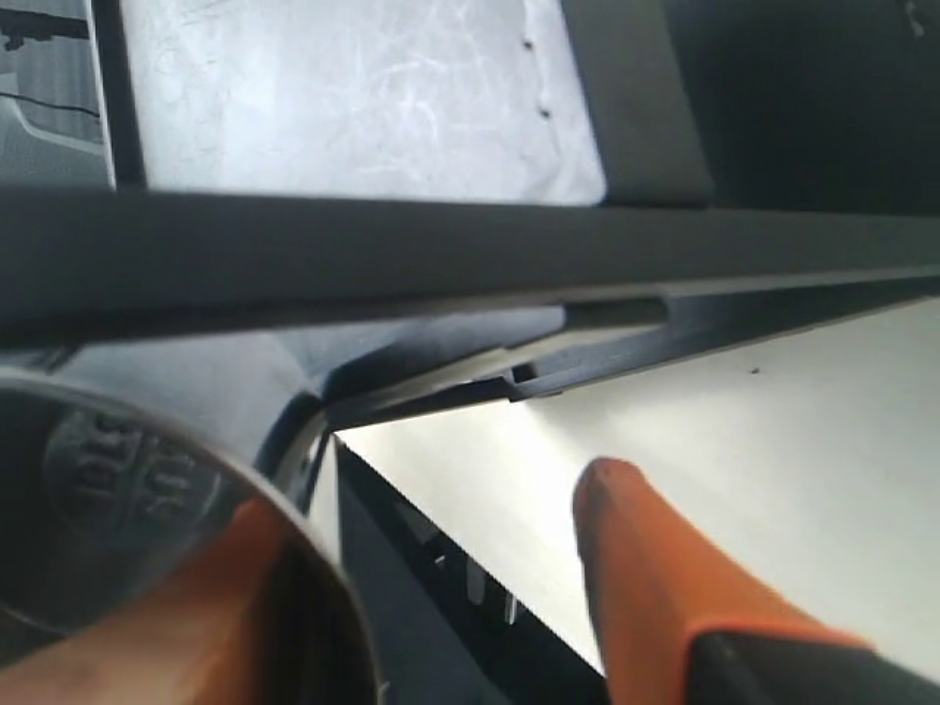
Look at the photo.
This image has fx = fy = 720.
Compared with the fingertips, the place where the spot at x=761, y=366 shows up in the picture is higher.
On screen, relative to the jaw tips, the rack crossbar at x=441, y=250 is higher.
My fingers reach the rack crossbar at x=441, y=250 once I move 3 mm to the left, 52 mm up and 28 mm back.
